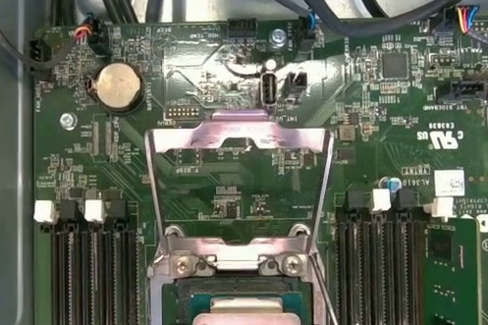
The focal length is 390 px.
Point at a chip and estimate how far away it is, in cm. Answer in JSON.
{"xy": [394, 61], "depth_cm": 17.2}
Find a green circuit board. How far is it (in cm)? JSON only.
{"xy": [419, 104], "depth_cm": 17.2}
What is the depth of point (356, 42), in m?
0.173
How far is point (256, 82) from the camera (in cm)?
17.3
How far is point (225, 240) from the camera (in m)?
0.171
